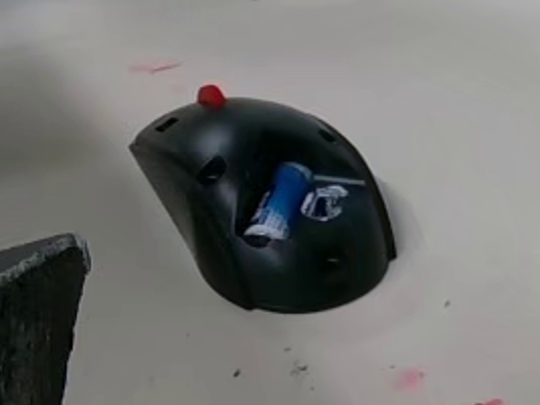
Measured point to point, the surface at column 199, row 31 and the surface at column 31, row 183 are 5.6 inches apart.
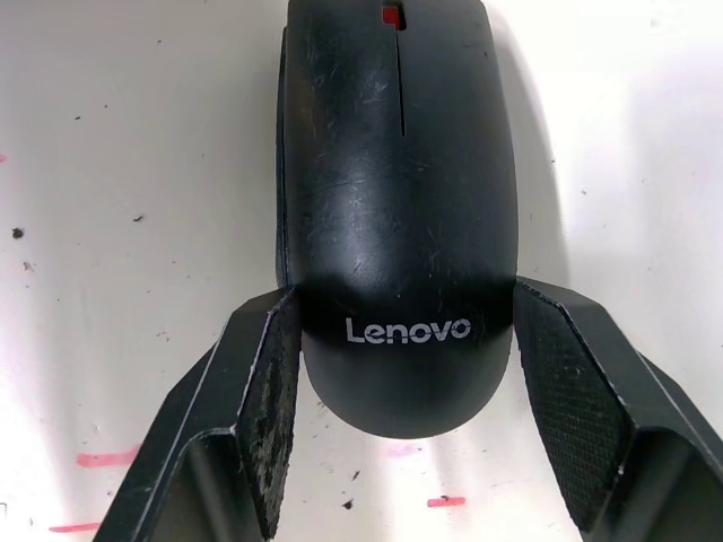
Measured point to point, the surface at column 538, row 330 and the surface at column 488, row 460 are 2.5 inches apart.
